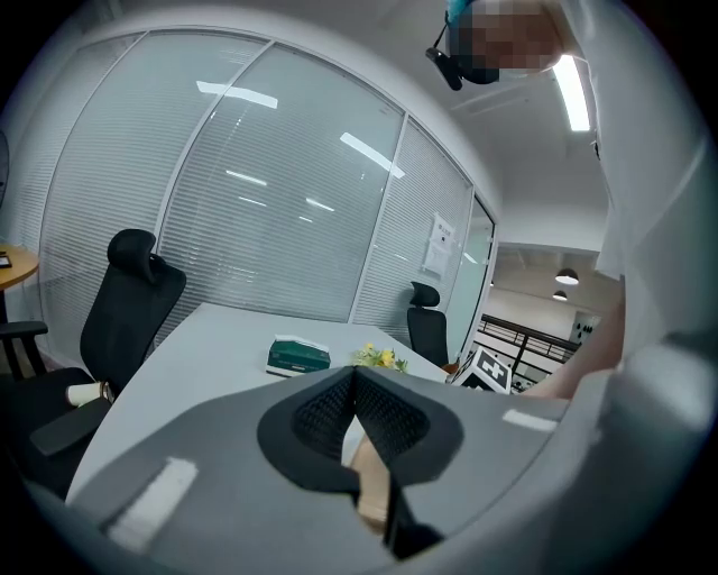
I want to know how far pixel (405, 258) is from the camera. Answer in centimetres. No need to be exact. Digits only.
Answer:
119
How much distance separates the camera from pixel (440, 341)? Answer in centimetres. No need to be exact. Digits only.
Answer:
117
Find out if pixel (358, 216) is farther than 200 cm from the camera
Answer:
no
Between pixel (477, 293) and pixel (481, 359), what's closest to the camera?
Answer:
pixel (481, 359)
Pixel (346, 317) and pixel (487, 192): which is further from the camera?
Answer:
pixel (487, 192)
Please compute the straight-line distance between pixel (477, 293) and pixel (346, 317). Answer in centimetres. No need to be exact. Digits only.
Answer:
205
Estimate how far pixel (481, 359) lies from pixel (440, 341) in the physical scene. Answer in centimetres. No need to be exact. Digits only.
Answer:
113
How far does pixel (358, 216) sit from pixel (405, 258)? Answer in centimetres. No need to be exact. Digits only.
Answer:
47
